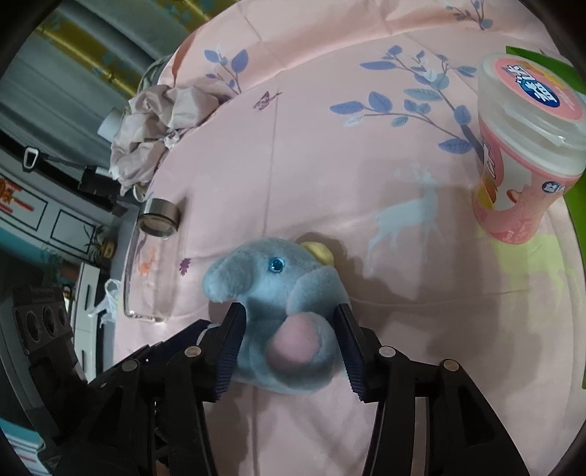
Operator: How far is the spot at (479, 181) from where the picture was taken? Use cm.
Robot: 12.0 cm.
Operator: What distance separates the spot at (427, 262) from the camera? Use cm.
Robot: 12.9 cm.
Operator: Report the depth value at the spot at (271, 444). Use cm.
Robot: 13.1 cm.
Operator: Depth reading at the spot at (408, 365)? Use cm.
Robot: 6.7 cm.
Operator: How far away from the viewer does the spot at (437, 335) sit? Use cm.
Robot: 11.0 cm.
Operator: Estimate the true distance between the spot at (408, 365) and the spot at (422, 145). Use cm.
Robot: 17.3 cm.
